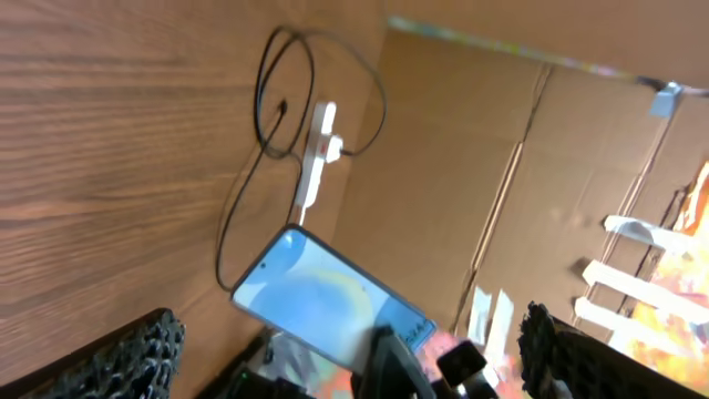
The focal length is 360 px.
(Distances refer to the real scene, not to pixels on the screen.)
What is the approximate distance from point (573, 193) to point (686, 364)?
1.872 feet

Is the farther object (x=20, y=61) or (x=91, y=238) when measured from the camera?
(x=91, y=238)

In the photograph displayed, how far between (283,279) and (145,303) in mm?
213

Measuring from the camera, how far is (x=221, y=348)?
59.8 cm

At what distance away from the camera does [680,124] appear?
89.4 cm

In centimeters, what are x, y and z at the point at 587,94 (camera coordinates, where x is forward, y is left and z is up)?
(93.3, -60.6, 27.6)

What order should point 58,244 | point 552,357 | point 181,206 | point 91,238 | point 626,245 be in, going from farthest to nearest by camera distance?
point 626,245 > point 181,206 > point 91,238 > point 58,244 > point 552,357

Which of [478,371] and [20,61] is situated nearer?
[20,61]

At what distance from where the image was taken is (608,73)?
91.2cm

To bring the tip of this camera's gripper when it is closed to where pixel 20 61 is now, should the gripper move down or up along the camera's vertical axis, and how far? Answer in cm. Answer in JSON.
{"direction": "up", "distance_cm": 11.6}

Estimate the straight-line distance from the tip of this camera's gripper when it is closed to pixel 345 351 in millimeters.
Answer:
218

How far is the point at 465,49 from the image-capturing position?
3.220 ft

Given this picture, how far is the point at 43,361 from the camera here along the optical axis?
0.938 feet

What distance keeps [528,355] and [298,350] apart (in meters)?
1.246

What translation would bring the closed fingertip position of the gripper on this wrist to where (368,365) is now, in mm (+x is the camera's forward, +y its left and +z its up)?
(203, -11, -103)

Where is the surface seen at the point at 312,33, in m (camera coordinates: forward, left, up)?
(0.571, 0.069, 0.265)

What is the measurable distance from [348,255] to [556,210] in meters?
0.625

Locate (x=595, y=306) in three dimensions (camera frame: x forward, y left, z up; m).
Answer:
(1.018, -0.684, -0.303)

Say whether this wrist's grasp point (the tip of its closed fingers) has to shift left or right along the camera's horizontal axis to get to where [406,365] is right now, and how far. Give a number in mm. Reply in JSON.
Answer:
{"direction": "right", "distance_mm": 43}

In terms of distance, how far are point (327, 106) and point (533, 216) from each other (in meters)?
0.692

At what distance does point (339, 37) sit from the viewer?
68.3 centimetres

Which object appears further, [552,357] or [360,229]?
[360,229]

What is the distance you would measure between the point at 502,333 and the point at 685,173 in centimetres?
64.3

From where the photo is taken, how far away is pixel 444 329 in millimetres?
1138

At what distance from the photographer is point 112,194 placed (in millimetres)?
301

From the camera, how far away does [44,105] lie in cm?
23.2

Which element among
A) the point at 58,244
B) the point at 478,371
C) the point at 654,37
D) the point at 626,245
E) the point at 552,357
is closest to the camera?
the point at 552,357
